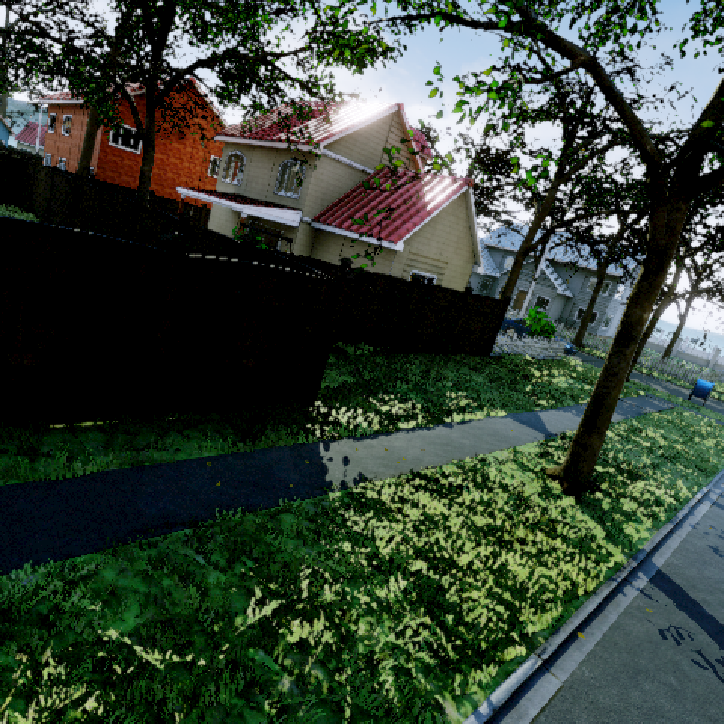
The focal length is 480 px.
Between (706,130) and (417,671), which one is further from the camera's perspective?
(706,130)

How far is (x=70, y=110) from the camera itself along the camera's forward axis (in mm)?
32498

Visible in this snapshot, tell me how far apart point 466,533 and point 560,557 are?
133 centimetres

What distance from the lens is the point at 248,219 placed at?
24.6 metres

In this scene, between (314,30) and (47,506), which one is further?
(314,30)

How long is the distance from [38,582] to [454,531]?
462 centimetres

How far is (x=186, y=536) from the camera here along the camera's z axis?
15.4 ft

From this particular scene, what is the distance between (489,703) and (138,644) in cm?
291

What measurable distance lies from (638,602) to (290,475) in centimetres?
474

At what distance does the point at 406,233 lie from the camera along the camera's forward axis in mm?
19402

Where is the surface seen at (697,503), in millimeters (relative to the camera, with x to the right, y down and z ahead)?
(7132, 3031, 11115)

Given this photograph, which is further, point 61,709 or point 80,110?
point 80,110

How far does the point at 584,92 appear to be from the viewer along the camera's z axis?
18.8 m

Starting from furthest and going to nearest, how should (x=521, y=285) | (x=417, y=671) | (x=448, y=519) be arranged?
(x=521, y=285), (x=448, y=519), (x=417, y=671)

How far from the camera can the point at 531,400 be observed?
14.7 metres

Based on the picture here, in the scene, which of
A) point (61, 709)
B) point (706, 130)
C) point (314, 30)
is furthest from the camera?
point (314, 30)

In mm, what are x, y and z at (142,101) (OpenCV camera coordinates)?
(-14015, -16507, 29402)

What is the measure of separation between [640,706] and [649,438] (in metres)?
11.8

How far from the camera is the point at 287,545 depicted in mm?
5125

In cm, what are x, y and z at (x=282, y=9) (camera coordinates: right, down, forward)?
(-493, -2136, 2892)

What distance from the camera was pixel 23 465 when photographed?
4.88 m

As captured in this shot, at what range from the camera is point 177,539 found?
4.63m

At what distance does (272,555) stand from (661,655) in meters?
4.40
